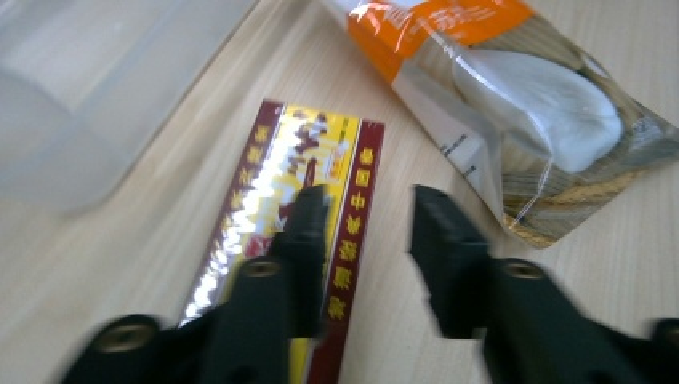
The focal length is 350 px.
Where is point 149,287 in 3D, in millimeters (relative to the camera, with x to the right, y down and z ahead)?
(-82, 41, 149)

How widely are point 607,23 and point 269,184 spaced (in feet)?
0.840

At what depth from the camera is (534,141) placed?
5.62 inches

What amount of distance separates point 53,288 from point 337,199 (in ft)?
0.417

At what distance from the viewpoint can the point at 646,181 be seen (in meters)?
0.184

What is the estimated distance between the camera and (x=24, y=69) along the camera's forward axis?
0.192m

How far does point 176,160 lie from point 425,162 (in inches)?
5.00

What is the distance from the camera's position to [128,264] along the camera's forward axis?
153 mm

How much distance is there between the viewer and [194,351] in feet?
0.208

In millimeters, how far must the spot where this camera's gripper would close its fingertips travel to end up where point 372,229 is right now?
53

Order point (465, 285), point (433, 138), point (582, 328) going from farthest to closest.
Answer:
1. point (433, 138)
2. point (465, 285)
3. point (582, 328)

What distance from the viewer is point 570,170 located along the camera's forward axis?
0.145 m

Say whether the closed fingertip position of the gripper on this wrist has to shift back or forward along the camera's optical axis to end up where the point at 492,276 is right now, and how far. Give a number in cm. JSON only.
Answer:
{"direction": "back", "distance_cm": 4.3}

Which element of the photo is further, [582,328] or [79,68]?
[79,68]

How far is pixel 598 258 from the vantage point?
0.165 metres

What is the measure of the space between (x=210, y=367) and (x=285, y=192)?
0.101 metres

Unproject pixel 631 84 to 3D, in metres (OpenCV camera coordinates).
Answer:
(0.180, -0.067, 0.213)

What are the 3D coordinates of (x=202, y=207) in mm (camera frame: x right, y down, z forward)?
(-65, 7, 165)

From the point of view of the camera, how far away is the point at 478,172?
6.68 inches

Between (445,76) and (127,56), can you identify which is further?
(127,56)

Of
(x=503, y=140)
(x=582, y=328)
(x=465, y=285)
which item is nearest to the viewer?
(x=582, y=328)

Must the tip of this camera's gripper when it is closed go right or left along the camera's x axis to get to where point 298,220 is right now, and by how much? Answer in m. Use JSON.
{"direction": "left", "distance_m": 0.020}

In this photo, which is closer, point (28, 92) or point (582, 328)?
point (582, 328)

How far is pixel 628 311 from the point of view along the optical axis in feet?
0.509

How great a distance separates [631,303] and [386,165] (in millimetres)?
128

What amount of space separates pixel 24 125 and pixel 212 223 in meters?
0.115

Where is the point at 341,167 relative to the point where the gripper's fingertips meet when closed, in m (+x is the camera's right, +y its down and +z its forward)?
(-0.009, -0.018, 0.035)
